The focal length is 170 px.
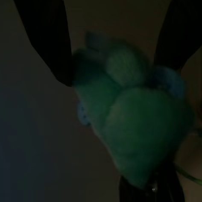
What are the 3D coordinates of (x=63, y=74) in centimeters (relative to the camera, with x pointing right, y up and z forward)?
(-1.9, 1.3, 8.7)

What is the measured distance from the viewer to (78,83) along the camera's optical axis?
0.09 meters

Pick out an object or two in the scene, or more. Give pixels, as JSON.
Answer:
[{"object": "toy", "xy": [133, 127]}]

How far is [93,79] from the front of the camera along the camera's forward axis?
0.09 m

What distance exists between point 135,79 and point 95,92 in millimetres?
22

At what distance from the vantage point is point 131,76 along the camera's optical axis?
7.3cm

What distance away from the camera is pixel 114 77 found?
0.08 meters

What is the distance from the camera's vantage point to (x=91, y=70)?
89 mm

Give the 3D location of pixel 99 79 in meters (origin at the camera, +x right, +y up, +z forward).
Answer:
(-0.001, 0.011, 0.085)

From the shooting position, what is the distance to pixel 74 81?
0.297 feet

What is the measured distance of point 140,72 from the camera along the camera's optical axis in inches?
2.87

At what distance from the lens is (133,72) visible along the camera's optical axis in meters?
0.07
